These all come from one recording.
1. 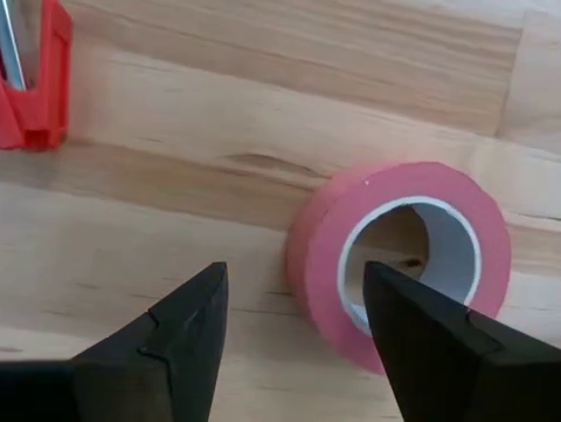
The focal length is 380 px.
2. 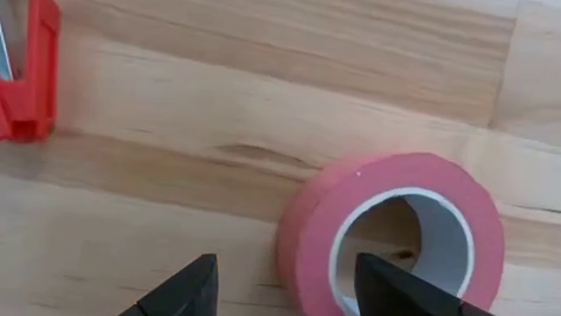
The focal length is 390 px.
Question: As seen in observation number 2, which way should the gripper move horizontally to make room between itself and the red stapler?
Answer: right

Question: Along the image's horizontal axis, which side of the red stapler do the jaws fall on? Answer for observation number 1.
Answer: right

